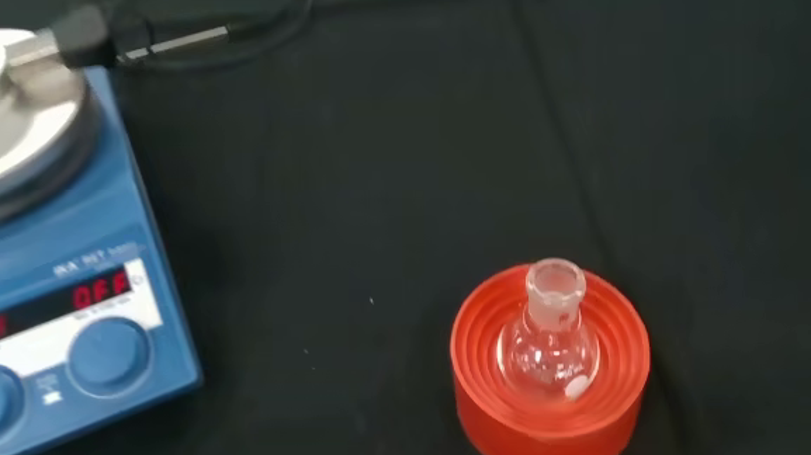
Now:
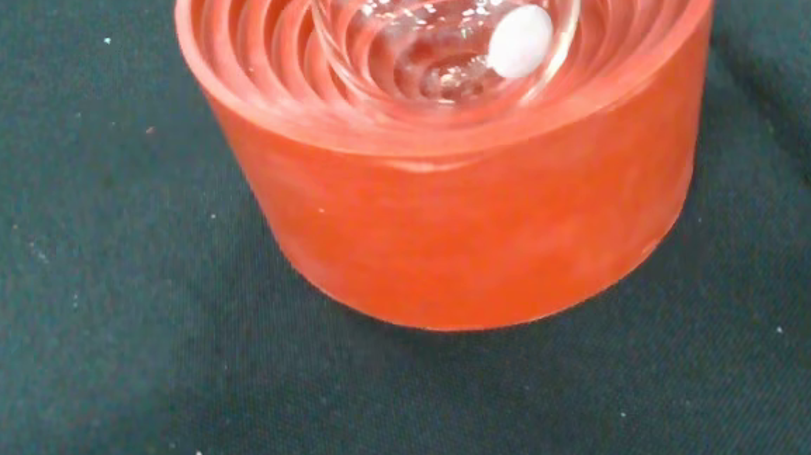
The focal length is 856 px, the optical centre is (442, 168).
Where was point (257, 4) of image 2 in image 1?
[473, 342]
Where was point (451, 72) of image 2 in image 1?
[549, 388]
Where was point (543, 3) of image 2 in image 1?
[585, 371]
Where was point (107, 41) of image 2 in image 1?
[372, 304]
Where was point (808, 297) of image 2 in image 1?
out of view
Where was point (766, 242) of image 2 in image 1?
out of view
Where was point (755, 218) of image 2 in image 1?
[657, 447]
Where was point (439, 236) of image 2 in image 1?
out of view
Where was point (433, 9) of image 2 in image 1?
[546, 368]
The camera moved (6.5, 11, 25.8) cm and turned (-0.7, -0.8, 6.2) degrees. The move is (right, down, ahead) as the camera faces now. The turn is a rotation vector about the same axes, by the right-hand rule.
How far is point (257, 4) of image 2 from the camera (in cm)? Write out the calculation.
In image 1: (473, 342)
Lens distortion: small
With the camera's turn undone = (473, 342) rotated by (0.7, 0.8, -6.2) degrees = (503, 326)
Disparity in y = 326 - 4 = 322 px
Pixels from centre = 326 - 168 = 158 px
Depth = (focal length * move down - pixels from centre * move ahead) / disparity = (856 * 11 - 158 * 25.8) / 322 = (9416 - 4076.4) / 322 = 5339.6 / 322 = 16.6 cm
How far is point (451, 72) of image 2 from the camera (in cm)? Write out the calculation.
In image 1: (549, 388)
Lens distortion: small
With the camera's turn undone = (549, 388) rotated by (0.7, 0.8, -6.2) degrees = (583, 364)
Disparity in y = 364 - 72 = 292 px
Pixels from centre = 364 - 168 = 196 px
Depth = (focal length * move down - pixels from centre * move ahead) / disparity = (856 * 11 - 196 * 25.8) / 292 = (9416 - 5056.8) / 292 = 4359.2 / 292 = 14.9 cm
